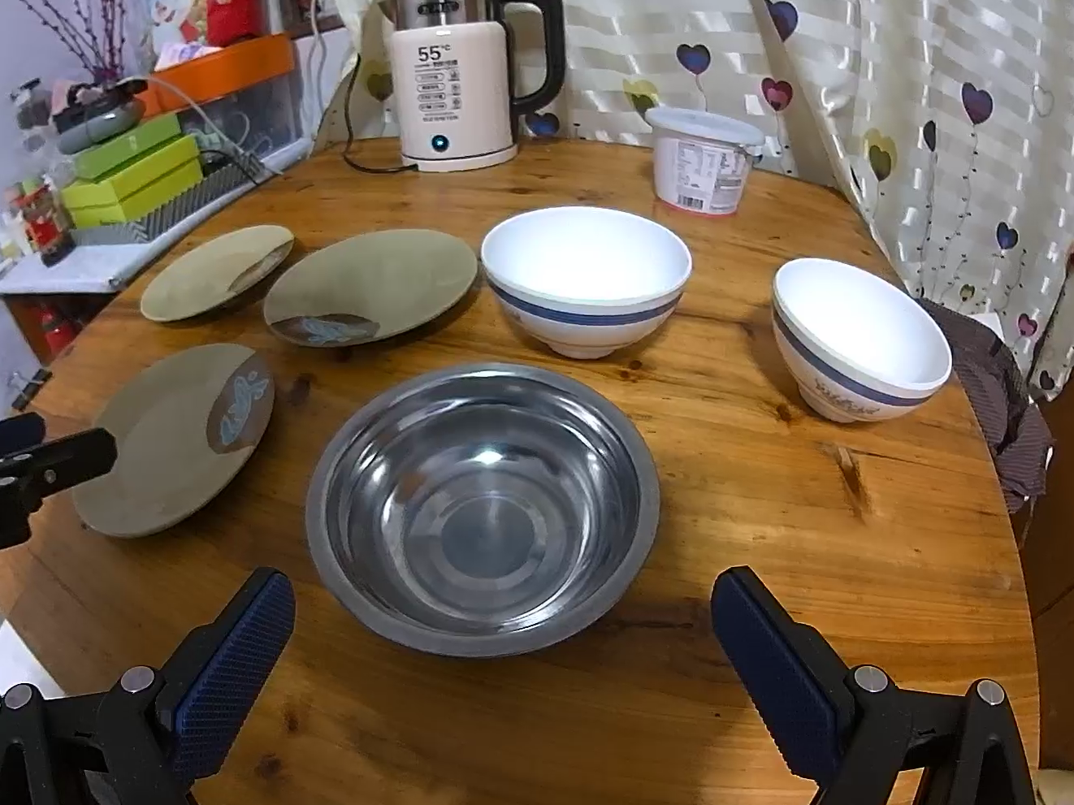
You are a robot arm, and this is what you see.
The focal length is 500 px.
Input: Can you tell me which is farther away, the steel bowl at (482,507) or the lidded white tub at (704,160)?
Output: The lidded white tub.
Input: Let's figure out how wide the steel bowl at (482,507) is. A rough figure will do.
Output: 0.13 meters.
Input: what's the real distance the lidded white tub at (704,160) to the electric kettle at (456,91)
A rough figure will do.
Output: 0.27 meters.
